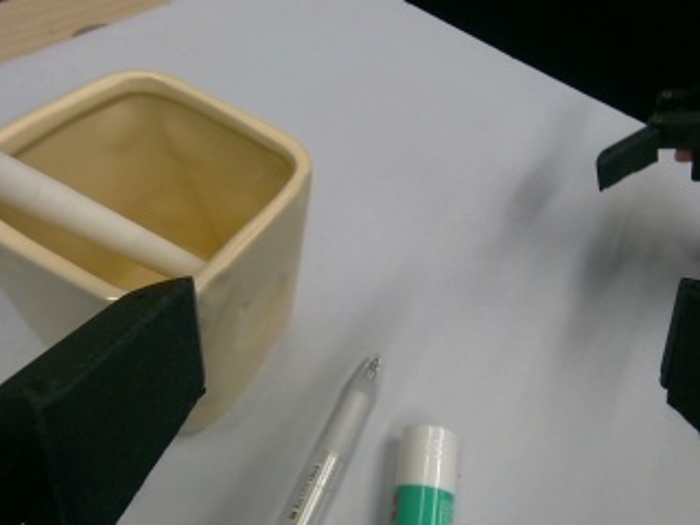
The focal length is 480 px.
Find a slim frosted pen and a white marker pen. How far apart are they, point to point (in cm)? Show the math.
Slim frosted pen: at (322, 471), depth ≈ 20.3 cm
White marker pen: at (425, 469), depth ≈ 19.6 cm
Gap across the image ≈ 4.4 cm
Depth gap = 20.3 − 19.6 = 0.7 cm
Straight-line distance = √(gap across the image² + depth gap²) = √(4.4² + 0.7²) = 4.5 cm
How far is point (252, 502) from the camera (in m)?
0.196
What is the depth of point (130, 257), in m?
0.157
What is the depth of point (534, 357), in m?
0.271
